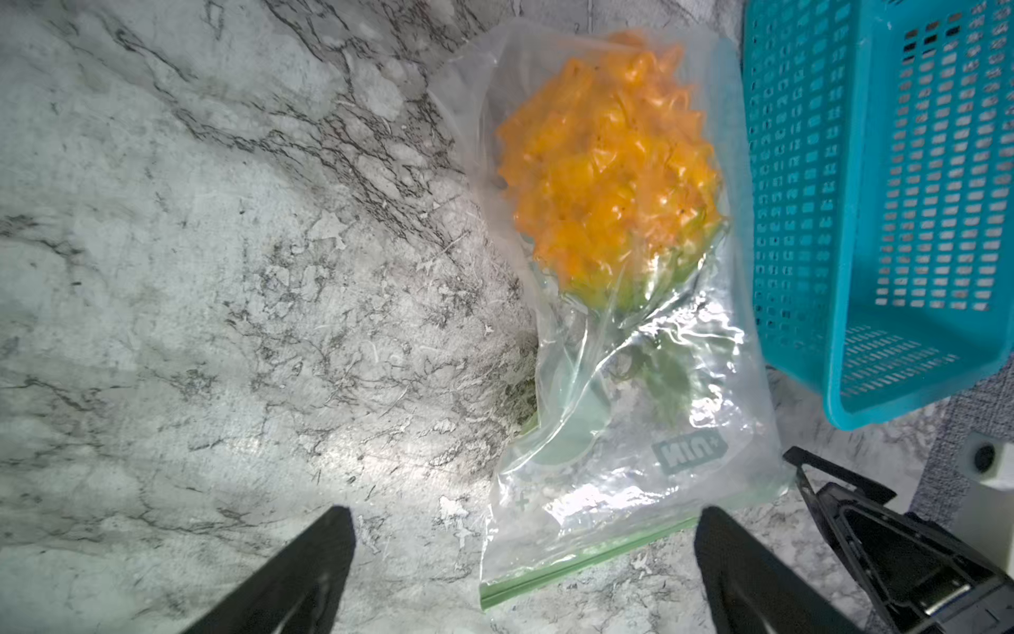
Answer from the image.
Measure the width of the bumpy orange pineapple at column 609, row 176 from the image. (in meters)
0.099
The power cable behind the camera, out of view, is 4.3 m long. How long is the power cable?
The power cable is 4.3 m long.
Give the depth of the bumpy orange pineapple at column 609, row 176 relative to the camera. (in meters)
0.163
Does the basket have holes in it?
Yes, it does.
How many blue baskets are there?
There is one blue basket.
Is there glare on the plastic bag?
Yes, bright shiny reflections.
